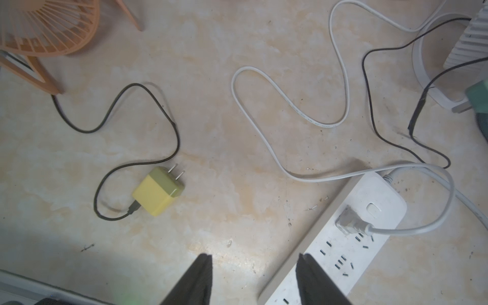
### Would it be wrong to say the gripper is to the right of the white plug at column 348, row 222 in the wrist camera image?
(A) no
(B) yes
(B)

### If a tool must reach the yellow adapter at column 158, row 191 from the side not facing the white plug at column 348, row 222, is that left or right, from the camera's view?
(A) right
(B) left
(B)

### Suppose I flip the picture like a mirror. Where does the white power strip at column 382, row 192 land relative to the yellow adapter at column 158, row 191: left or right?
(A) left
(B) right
(A)

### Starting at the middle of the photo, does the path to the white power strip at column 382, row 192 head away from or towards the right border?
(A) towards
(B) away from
(A)

